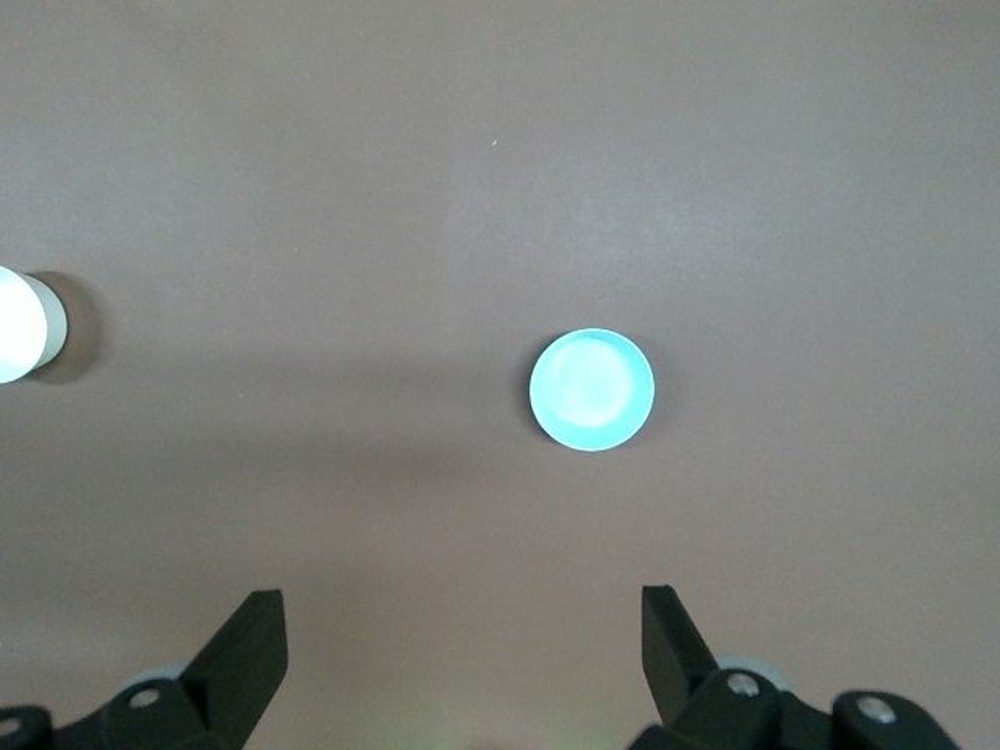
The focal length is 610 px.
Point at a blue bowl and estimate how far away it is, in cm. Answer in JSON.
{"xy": [591, 389], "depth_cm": 62.7}
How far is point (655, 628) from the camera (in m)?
0.136
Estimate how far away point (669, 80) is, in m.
0.587
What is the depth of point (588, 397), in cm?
62.9
